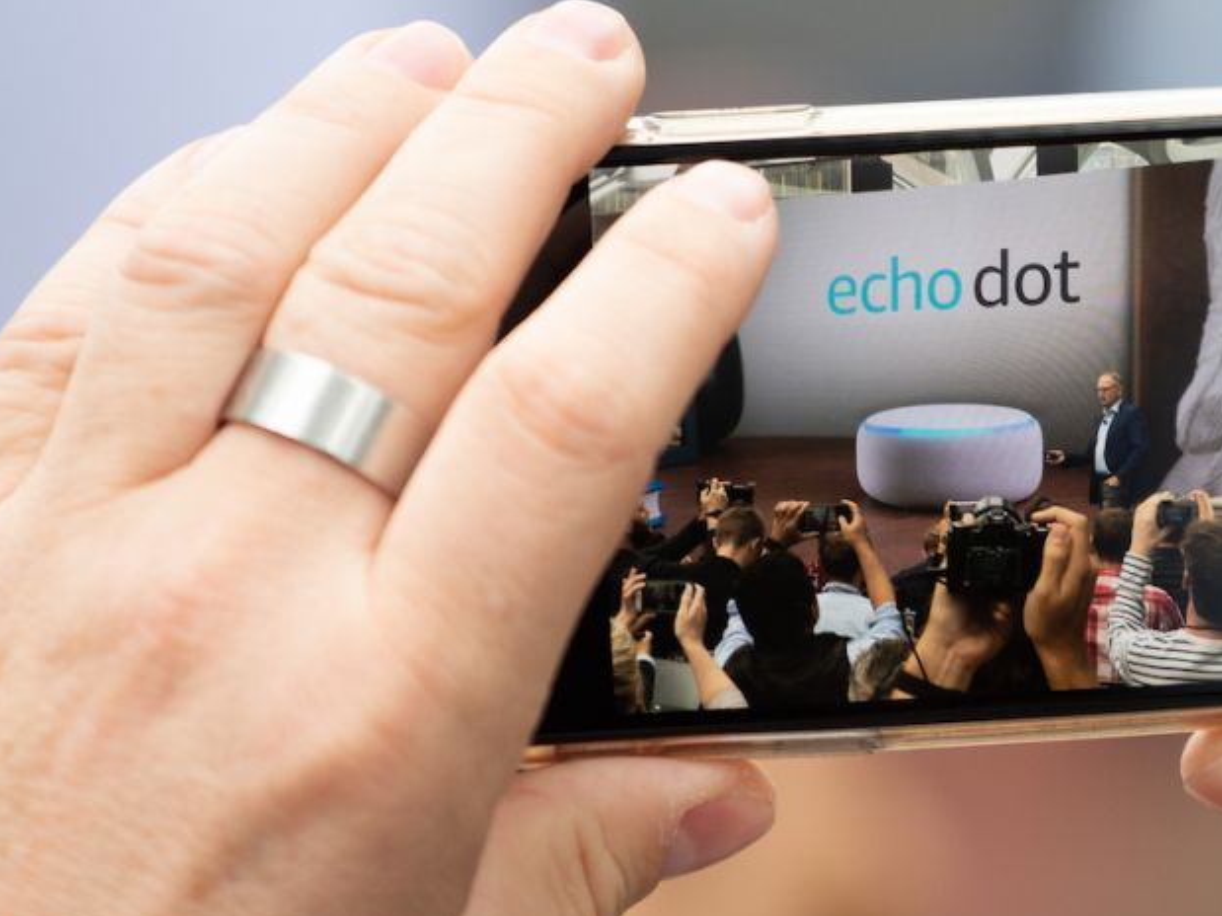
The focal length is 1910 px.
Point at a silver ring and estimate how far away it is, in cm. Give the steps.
Location: (328, 415)
Opposite edges: (241, 374), (421, 457)
Apparent size = sqrt((421 - 241)^2 + (457 - 374)^2) = 198 px
True size ≈ 2.0 cm
Distance = focal length * true size / apparent size = 1910 * 2.0 / 198 = 19.3 cm
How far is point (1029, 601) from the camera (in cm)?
24.2
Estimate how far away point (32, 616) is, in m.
0.195
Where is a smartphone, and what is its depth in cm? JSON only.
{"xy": [1120, 376], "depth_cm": 24.1}
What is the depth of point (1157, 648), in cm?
24.3
